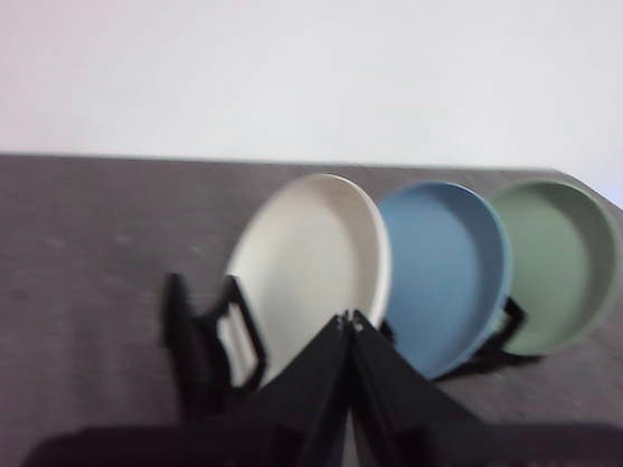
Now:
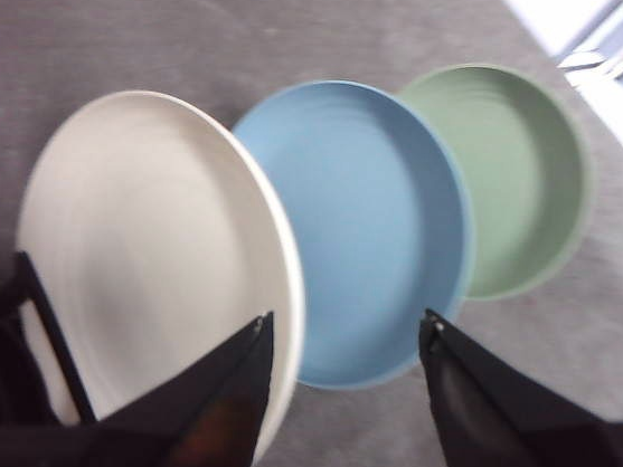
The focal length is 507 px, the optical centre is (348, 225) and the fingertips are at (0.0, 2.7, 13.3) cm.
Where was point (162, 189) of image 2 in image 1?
[316, 235]
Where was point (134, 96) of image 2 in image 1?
[309, 180]
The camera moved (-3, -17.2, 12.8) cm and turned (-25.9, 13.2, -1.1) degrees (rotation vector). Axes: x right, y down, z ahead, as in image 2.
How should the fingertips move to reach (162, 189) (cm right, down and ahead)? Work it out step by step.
Match in image 1: (316, 235)
Lens distortion: small
With the camera's turn undone = (316, 235) rotated by (25.9, -13.2, 1.1) degrees = (185, -17)
Shift in y = -17 − 189 = -206 px
Pixels from centre = -17 − 225 = -242 px
Depth = (focal length × move down − pixels from centre × move ahead) ÷ shift = (507 × (-17.2) − (-242) × 12.8) ÷ (-206) = (-8720.4 − (-3097.6)) ÷ (-206) = -5622.8 ÷ (-206) = 27.3 cm
Right of the camera = (x − centre x) × depth ÷ focal length = (162 − 348) × 27.3 ÷ 507 = -10.0 cm
Down from the camera = (y − centre y) × depth ÷ focal length = (189 − 225) × 27.3 ÷ 507 = -1.9 cm
Offset = (right, down, depth) − fingertips = (-10.0, -1.9, 27.3) − (0.0, 2.7, 13.3) = (-10.0, -4.6, 14.0) cm
If I closed now, would that point be between the fingertips? no
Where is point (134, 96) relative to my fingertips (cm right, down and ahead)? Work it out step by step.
Match in image 1: (309, 180)
Lens distortion: small
With the camera's turn undone = (309, 180) rotated by (25.9, -13.2, 1.1) degrees = (171, -92)
Shift in y = -92 − 96 = -188 px
Pixels from centre = -92 − 225 = -317 px
Depth = (focal length × move down − pixels from centre × move ahead) ÷ shift = (507 × (-17.2) − (-317) × 12.8) ÷ (-188) = (-8720.4 − (-4057.6)) ÷ (-188) = -4662.8 ÷ (-188) = 24.8 cm
Right of the camera = (x − centre x) × depth ÷ focal length = (134 − 348) × 24.8 ÷ 507 = -10.5 cm
Down from the camera = (y − centre y) × depth ÷ focal length = (96 − 225) × 24.8 ÷ 507 = -6.3 cm
Offset = (right, down, depth) − fingertips = (-10.5, -6.3, 24.8) − (0.0, 2.7, 13.3) = (-10.5, -9.0, 11.5) cm
If I closed now, would that point be between the fingertips? no
